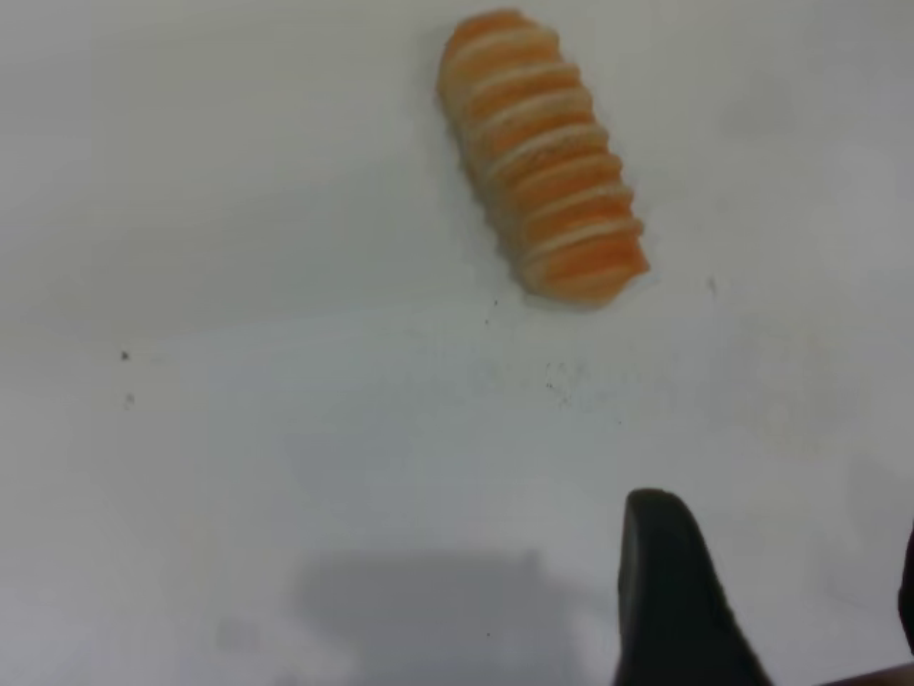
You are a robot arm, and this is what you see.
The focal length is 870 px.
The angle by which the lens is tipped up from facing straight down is 15°.
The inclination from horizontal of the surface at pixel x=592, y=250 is 17°.
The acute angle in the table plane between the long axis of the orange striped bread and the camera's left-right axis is 69°.
